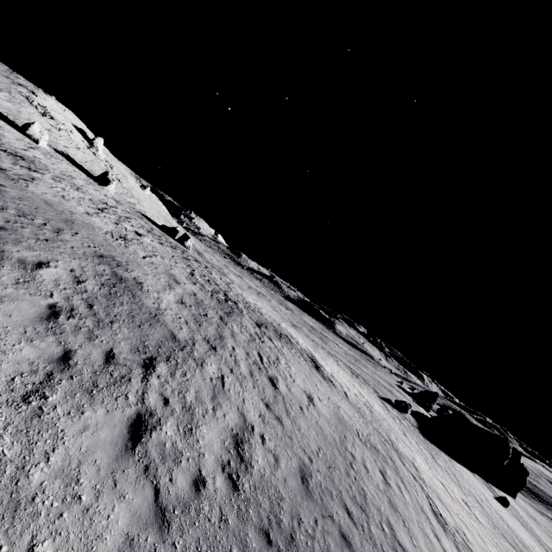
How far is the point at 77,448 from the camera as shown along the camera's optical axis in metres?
5.36

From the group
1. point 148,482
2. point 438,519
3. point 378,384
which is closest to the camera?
point 148,482

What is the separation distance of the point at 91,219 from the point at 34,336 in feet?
42.2

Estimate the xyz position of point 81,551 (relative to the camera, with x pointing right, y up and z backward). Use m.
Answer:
(-3.02, -4.27, -4.28)

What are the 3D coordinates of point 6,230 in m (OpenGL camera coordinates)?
(-9.12, 1.53, -9.34)

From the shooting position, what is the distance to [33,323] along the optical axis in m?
7.00

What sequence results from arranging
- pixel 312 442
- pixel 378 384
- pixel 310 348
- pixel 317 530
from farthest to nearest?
pixel 378 384
pixel 310 348
pixel 312 442
pixel 317 530

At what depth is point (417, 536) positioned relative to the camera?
11.1 metres

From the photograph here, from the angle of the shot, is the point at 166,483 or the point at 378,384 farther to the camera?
the point at 378,384

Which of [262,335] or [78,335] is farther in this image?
[262,335]

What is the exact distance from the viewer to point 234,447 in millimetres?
8180

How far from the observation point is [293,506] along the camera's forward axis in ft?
25.6

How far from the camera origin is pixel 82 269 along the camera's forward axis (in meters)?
10.5

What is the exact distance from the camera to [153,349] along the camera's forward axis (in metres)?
9.31

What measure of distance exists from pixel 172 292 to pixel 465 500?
28.1m

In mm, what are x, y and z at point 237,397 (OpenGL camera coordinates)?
(-1440, -4545, -10352)

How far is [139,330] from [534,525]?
64.1 m

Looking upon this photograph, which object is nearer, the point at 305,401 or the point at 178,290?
the point at 305,401

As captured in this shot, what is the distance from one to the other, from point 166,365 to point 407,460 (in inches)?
756

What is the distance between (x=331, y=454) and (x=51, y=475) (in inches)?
400

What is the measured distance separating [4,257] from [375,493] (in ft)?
52.0

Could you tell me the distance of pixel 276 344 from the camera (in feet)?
66.8

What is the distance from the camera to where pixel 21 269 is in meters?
8.20
